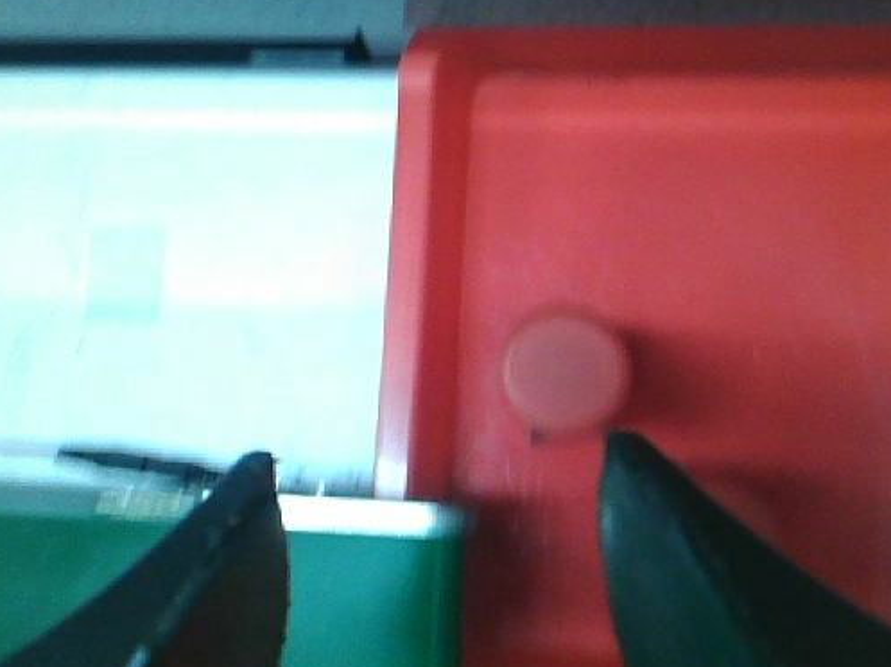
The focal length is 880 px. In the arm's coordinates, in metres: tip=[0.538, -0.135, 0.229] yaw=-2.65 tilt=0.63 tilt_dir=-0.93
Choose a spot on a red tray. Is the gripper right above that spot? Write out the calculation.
Red tray: pixel (778, 205)
Spot straight below the gripper: (516, 508)
Error right in the image ≈ 0.099 m
Error up in the image ≈ 0.104 m
Image right, in the arm's axes = (cos(yaw), sin(yaw)) = (cos(-2.65), sin(-2.65)) = (-0.882, -0.472)
Image up, in the arm's axes = (-sin(yaw), cos(yaw)) = (0.472, -0.882)
Move = error right × image right + error up × image up = 0.099 × (-0.882, -0.472) + 0.104 × (0.472, -0.882) = (-0.038, -0.138) m
Goal = tip + move = (0.538, -0.135) + (-0.038, -0.138) = (0.500, -0.273) m
Length of the move = √((-0.038)² + (-0.138)²) = 0.143 m
Lined up (within 0.02 m)? 0.143 ≥ 0.02, so no
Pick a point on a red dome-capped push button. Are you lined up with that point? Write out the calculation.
Red dome-capped push button: pixel (567, 363)
Spot straight below the gripper: (516, 508)
Error right in the image ≈ 0.018 m
Error up in the image ≈ 0.038 m
Image right, in the arm's axes = (cos(yaw), sin(yaw)) = (cos(-2.65), sin(-2.65)) = (-0.882, -0.472)
Image up, in the arm's axes = (-sin(yaw), cos(yaw)) = (0.472, -0.882)
Move = error right × image right + error up × image up = 0.018 × (-0.882, -0.472) + 0.038 × (0.472, -0.882) = (0.002, -0.042) m
Goal = tip + move = (0.538, -0.135) + (0.002, -0.042) = (0.540, -0.177) m
Length of the move = √(0.002² + (-0.042)²) = 0.042 m
Lined up (within 0.02 m)? 0.042 ≥ 0.02, so no
